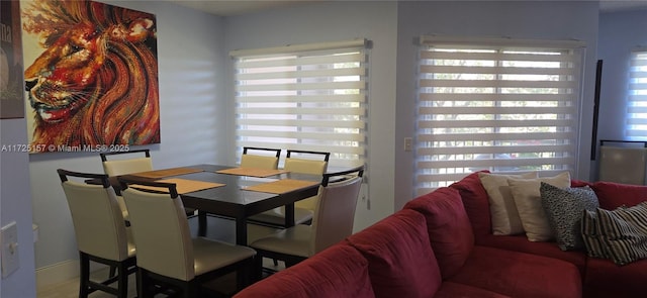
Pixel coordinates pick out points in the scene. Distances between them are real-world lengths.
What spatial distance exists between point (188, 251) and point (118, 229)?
583 mm

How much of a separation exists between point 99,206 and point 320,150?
2198mm

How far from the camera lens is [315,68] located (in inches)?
163

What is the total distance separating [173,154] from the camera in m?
4.13

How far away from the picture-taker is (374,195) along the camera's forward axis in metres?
3.86

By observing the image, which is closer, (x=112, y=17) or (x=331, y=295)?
(x=331, y=295)

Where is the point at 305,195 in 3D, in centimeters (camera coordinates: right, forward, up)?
(-12, 272, -31)

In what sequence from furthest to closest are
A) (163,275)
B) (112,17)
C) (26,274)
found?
(112,17) → (163,275) → (26,274)

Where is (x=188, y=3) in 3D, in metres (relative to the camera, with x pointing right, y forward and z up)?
(-1.35, 4.05, 1.45)

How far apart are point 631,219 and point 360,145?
2.16 meters

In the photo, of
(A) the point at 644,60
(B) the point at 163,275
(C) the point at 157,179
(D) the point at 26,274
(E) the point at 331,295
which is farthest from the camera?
(A) the point at 644,60

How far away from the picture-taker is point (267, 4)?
13.5 feet

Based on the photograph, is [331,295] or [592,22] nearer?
[331,295]

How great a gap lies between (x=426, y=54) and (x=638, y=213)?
1990 millimetres

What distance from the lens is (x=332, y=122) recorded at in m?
4.05

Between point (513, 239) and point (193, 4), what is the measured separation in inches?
141

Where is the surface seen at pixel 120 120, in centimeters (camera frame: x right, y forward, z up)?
(-180, 361, 25)

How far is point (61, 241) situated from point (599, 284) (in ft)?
12.4

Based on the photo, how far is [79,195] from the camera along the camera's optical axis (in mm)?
2473

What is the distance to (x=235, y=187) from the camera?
273cm

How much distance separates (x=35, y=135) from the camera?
300 centimetres

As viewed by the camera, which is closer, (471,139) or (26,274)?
(26,274)

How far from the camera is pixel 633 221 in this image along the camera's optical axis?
94.4 inches
